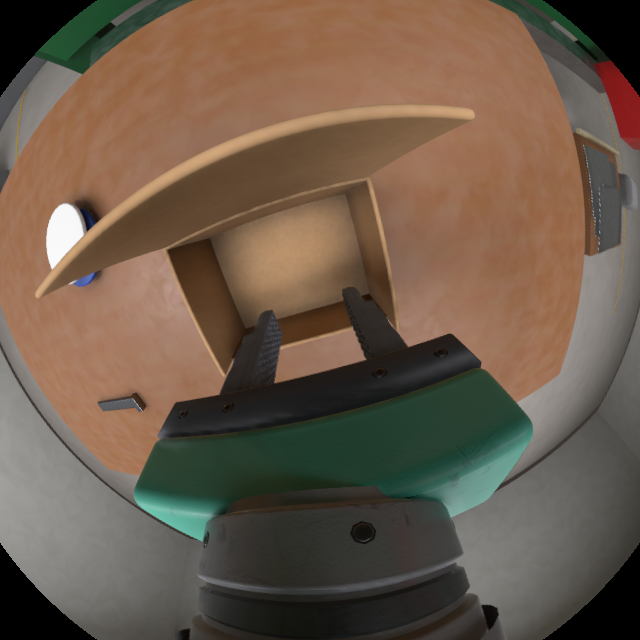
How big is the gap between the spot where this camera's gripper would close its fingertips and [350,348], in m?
0.148

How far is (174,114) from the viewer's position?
6.72 inches

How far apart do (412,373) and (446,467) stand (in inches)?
1.22

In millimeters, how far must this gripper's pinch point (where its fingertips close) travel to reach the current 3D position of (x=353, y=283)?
109

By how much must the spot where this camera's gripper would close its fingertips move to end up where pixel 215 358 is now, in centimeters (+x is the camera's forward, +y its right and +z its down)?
(1.3, -8.8, 4.1)

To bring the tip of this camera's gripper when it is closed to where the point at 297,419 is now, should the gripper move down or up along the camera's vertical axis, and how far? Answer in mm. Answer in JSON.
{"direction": "down", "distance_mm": 33}

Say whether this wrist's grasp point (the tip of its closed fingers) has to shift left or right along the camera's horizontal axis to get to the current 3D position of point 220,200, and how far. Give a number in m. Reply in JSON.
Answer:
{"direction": "left", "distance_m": 0.034}

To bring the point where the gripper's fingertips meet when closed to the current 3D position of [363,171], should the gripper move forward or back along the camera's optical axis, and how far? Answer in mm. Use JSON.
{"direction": "back", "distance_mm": 73}

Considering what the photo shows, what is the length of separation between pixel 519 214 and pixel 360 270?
28.1cm

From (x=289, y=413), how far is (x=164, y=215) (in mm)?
78

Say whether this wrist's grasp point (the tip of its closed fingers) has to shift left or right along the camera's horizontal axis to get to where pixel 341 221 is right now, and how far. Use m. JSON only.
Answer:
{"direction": "right", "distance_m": 0.031}

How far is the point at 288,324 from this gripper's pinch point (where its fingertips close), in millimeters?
85

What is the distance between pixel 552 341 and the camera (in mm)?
355

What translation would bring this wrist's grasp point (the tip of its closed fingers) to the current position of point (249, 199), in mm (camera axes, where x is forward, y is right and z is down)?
(-79, -29, -56)

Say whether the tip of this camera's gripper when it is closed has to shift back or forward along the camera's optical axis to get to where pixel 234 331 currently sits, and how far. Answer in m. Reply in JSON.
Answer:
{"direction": "forward", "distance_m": 0.070}

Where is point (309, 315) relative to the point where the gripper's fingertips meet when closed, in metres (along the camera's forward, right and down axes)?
(0.086, -0.005, 0.001)

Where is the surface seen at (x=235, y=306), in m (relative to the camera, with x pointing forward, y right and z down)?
(0.277, -0.104, -0.017)

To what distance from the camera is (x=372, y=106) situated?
36mm

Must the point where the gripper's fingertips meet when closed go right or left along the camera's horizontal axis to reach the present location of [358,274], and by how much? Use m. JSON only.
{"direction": "right", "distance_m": 0.053}

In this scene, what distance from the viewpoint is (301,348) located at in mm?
313
